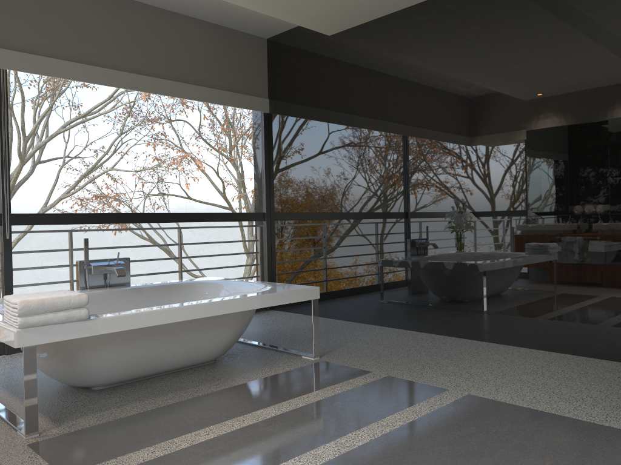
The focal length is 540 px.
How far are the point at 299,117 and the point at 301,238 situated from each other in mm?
1255

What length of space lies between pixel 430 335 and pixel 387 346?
21.2 inches

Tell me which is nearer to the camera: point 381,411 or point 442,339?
point 381,411

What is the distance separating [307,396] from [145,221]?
2665mm

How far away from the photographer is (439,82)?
4394mm

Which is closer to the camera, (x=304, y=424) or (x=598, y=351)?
(x=304, y=424)

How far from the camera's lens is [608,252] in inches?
139

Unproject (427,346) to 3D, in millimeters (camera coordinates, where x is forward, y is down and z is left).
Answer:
(4054, 902, -885)

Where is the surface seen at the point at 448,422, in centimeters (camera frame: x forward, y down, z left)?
(253, 92, -65)

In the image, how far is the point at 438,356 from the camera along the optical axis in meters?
3.76

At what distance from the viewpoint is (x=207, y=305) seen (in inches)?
123

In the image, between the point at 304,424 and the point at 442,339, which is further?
the point at 442,339

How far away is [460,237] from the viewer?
4.29 m

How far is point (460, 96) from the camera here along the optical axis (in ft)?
14.0

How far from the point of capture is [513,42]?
12.9ft

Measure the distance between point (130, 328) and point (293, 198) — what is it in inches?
122

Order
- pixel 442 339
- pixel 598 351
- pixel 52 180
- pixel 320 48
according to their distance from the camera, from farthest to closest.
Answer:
pixel 52 180 → pixel 320 48 → pixel 442 339 → pixel 598 351

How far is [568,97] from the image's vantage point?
368cm

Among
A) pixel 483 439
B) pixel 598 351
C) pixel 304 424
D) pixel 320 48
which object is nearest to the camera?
pixel 483 439

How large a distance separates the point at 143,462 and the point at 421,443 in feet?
3.79

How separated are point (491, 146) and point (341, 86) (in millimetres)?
1686

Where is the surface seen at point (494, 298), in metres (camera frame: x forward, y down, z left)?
(4.10, 0.54, -1.40)

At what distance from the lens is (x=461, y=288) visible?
14.1ft
